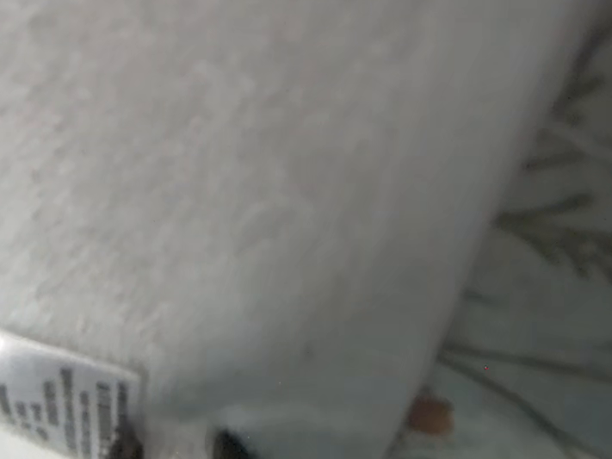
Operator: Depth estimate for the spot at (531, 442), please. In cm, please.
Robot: 8.7 cm
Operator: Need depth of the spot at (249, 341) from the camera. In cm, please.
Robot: 8.1 cm
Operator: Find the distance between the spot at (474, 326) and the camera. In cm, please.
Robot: 7.6 cm
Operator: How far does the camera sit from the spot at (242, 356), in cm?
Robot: 8.3 cm
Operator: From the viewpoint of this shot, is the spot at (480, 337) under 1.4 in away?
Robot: No
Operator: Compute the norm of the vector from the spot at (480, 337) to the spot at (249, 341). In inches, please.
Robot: 1.1 in
